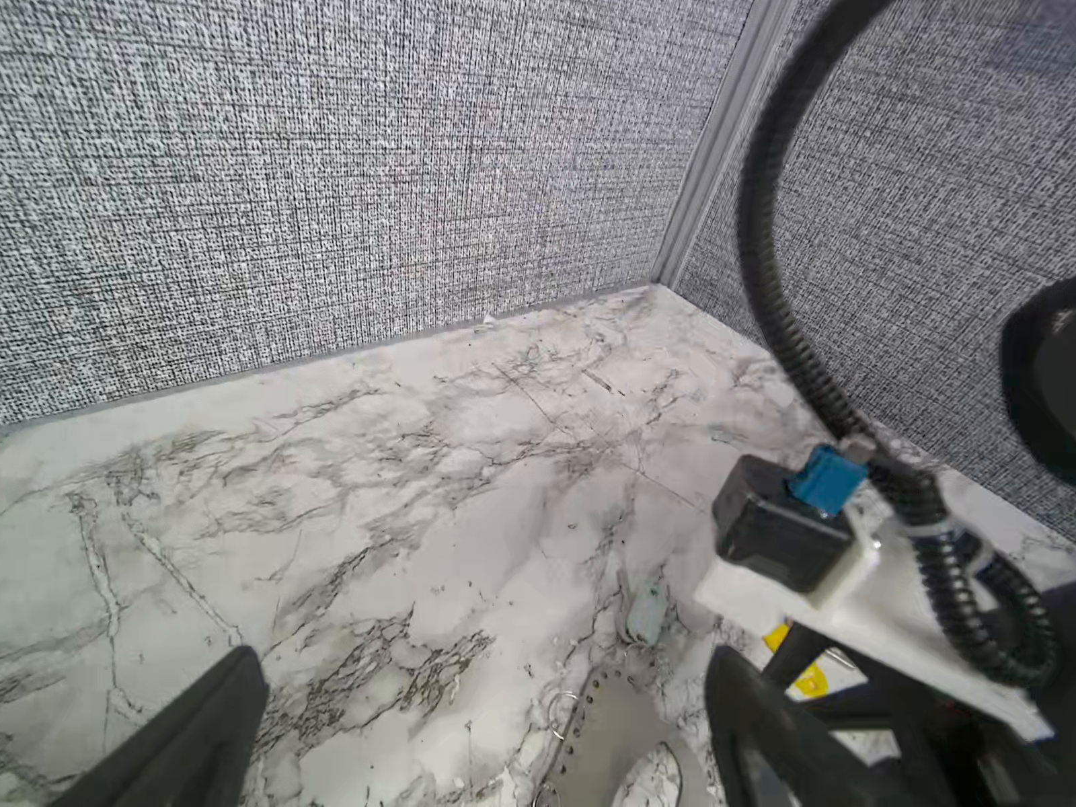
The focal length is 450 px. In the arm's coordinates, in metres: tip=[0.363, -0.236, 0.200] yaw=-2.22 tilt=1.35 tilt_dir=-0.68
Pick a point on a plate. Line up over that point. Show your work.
Plate: at (619, 727)
Where the gripper would land: below the image
Gap right in the image ≈ 0.114 m
Gap up in the image ≈ 0.056 m
Image right, in the arm's axes = (cos(yaw), sin(yaw)) = (cos(-2.22), sin(-2.22)) = (-0.605, -0.797)
Image up, in the arm's axes = (-sin(yaw), cos(yaw)) = (0.797, -0.605)
Move = gap right × image right + gap up × image up = 0.114 × (-0.605, -0.797) + 0.056 × (0.797, -0.605) = (-0.024, -0.125) m
Target = tip + move = (0.363, -0.236) + (-0.024, -0.125) = (0.339, -0.361) m
Distance to move = √((-0.024)² + (-0.125)²) = 0.127 m
Already lined up (within 0.02 m)? 0.127 ≥ 0.02, so no
